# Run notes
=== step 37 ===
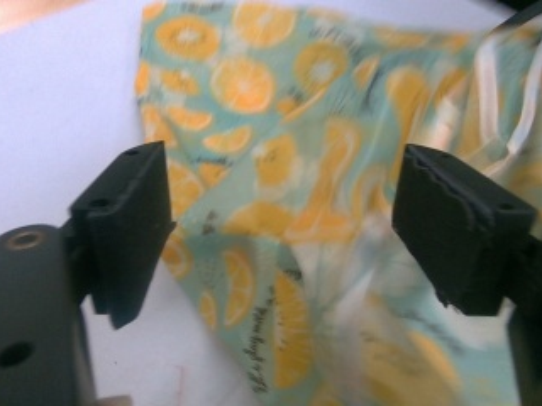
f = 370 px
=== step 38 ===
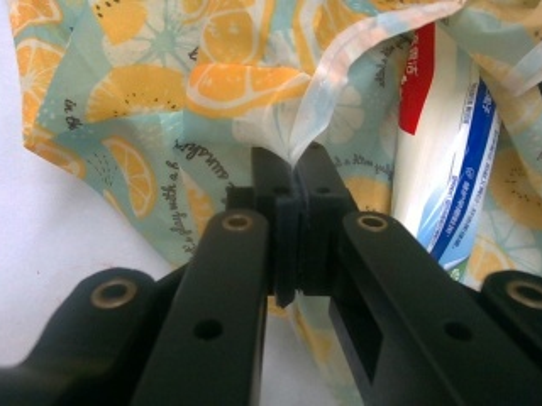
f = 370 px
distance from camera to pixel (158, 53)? The camera is 12.8 cm from pixel (158, 53).
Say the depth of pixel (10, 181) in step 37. I'd estimate 20.8 cm.
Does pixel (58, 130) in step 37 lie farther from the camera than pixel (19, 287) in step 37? Yes.
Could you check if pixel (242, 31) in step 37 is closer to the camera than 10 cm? No.
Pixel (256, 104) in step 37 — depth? Depth: 27.1 cm.
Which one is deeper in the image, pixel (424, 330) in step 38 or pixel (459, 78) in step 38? It would be pixel (459, 78) in step 38.
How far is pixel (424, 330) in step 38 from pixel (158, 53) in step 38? Somewhere around 12.0 cm.
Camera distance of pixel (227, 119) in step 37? Around 25.9 cm.
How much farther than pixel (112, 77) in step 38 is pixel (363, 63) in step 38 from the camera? By about 2.3 cm.
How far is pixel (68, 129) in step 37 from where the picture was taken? The camera is 23.6 cm from pixel (68, 129) in step 37.
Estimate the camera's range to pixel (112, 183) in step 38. 14.9 cm.
